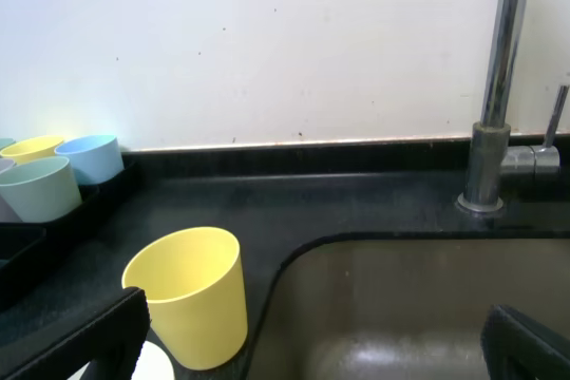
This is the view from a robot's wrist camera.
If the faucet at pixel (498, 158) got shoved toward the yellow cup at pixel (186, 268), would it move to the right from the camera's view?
no
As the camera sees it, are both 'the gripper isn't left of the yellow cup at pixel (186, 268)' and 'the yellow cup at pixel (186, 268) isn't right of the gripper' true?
yes
